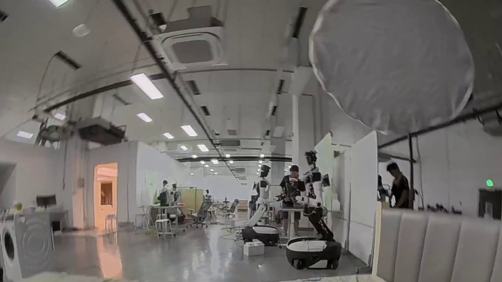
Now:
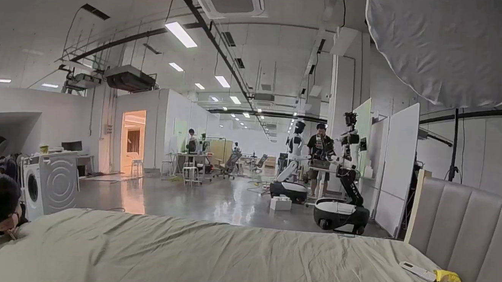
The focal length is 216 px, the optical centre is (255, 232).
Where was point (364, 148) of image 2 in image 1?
[327, 184]
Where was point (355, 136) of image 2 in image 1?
[316, 173]
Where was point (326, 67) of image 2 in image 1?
[287, 107]
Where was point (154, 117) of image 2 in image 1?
[125, 170]
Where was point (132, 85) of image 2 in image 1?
[102, 138]
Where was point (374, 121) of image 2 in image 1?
[336, 154]
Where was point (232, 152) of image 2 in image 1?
[204, 200]
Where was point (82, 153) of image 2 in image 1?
[56, 208]
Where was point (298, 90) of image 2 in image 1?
[263, 132]
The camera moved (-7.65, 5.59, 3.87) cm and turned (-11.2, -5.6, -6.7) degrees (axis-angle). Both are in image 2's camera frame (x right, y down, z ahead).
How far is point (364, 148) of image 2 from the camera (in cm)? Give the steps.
Match in image 1: (327, 184)
Lens distortion: too large to triangulate
Estimated depth ≈ 230.5 cm
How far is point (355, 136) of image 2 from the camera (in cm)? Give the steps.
Match in image 1: (316, 173)
Lens distortion: too large to triangulate
Estimated depth ≈ 220.5 cm
